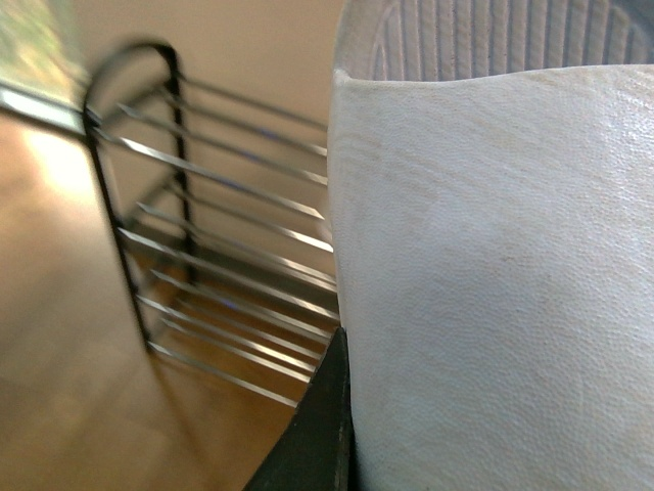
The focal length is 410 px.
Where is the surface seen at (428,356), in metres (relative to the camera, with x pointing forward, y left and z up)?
(0.067, -0.017, -0.017)

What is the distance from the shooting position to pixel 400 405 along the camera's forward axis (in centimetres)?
6.5

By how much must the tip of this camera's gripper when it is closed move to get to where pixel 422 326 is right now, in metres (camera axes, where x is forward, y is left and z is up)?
(-0.033, -0.008, 0.010)

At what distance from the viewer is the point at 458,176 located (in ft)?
0.229

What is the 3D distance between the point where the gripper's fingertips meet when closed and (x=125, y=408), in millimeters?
724

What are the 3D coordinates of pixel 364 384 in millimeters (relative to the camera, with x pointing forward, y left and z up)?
(71, -6, -23)

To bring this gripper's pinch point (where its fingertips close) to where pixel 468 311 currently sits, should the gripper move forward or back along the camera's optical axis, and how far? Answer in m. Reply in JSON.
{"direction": "back", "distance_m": 0.035}

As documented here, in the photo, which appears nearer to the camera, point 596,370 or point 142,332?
point 596,370

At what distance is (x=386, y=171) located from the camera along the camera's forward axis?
0.241 ft

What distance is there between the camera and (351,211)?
75 millimetres

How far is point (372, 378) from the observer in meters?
0.069

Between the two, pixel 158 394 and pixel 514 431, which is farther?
pixel 158 394

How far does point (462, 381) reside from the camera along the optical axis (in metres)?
0.064

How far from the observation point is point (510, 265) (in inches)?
2.57

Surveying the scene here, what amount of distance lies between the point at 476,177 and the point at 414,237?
0.048 feet

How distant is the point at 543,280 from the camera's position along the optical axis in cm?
6.4

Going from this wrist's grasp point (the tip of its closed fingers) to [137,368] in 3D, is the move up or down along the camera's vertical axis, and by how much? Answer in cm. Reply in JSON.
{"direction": "down", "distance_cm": 18.9}

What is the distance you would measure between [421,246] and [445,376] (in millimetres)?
22

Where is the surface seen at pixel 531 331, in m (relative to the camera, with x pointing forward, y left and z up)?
(0.063, -0.032, -0.013)

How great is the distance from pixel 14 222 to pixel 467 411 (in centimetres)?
106.4

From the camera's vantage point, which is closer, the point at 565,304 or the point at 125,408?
the point at 565,304

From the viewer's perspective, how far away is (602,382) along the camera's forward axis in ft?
0.198

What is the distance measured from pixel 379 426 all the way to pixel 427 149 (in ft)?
0.157
